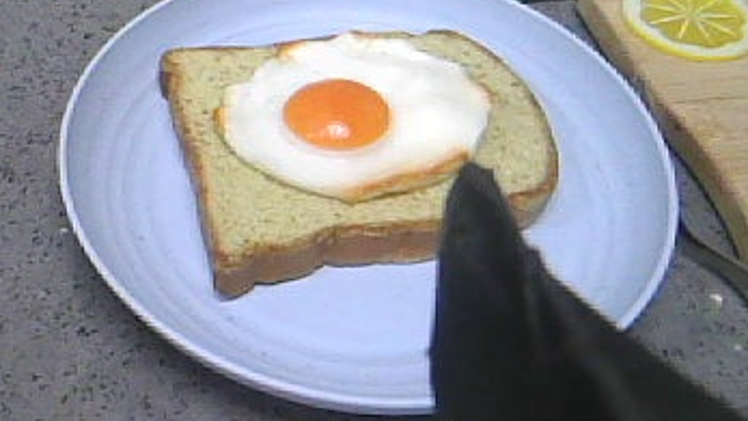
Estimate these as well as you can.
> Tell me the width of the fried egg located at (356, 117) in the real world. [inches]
3.6 inches
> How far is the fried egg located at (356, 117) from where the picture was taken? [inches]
15.8 inches
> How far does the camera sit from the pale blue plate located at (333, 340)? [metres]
0.363 metres
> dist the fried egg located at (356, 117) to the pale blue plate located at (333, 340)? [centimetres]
8.4 centimetres
